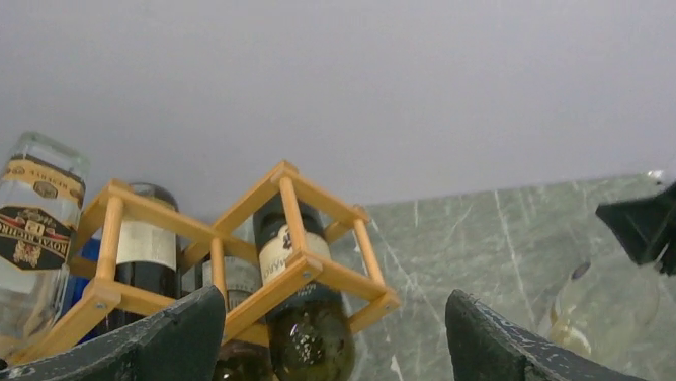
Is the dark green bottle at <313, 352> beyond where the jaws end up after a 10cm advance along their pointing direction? no
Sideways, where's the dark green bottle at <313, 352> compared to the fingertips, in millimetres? 27mm left
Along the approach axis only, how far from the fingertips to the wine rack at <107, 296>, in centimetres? 8.8cm
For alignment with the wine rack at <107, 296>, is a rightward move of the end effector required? no
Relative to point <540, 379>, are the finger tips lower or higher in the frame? higher
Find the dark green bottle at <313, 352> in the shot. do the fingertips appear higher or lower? higher
